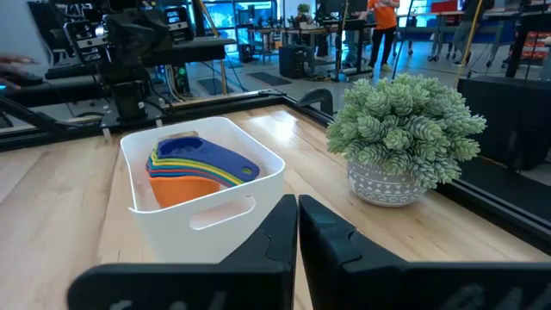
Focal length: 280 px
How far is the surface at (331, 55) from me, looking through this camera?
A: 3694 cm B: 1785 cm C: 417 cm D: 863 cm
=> C: 417 cm
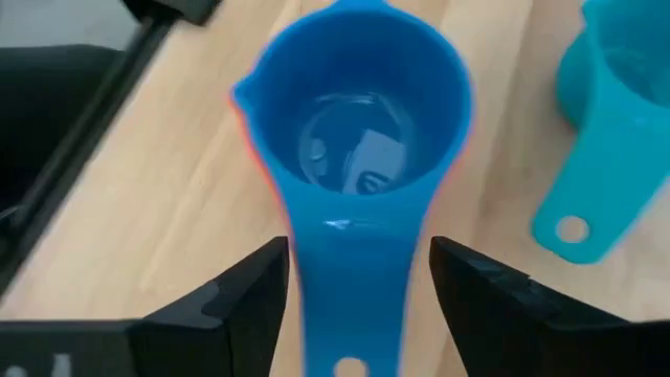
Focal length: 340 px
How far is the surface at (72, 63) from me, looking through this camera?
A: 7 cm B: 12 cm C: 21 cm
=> C: 21 cm
